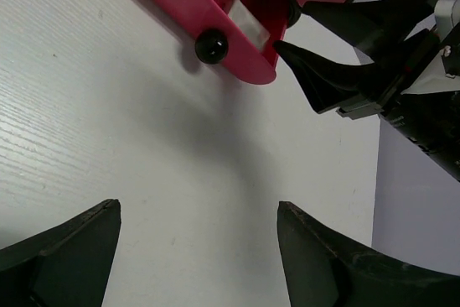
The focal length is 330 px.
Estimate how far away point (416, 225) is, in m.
0.779
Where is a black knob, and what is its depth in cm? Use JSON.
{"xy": [212, 44], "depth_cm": 28.3}
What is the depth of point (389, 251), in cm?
79.5
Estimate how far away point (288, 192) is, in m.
0.460
